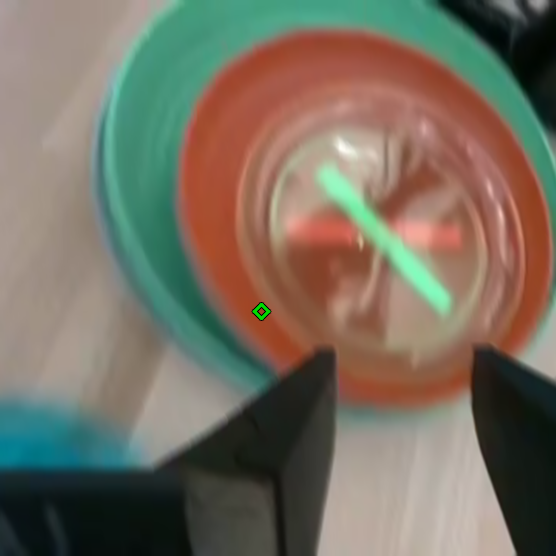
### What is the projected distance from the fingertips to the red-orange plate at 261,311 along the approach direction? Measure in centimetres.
9.2

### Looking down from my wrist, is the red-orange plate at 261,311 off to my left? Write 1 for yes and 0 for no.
1

